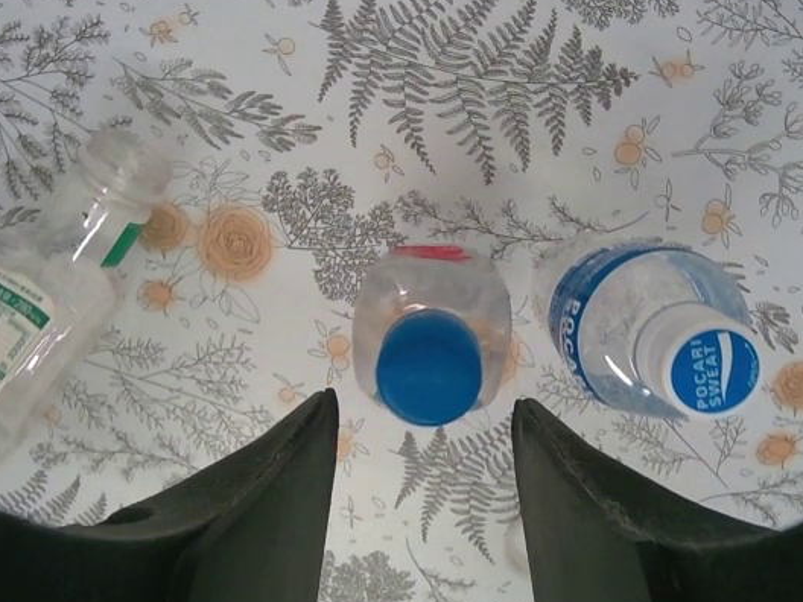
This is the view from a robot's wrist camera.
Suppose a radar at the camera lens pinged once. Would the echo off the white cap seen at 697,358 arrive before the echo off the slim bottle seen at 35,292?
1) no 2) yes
2
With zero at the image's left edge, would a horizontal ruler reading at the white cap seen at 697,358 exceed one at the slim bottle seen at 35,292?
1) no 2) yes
2
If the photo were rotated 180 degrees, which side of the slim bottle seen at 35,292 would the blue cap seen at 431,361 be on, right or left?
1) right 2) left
2
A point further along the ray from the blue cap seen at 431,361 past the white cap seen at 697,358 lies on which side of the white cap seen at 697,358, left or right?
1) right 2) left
1
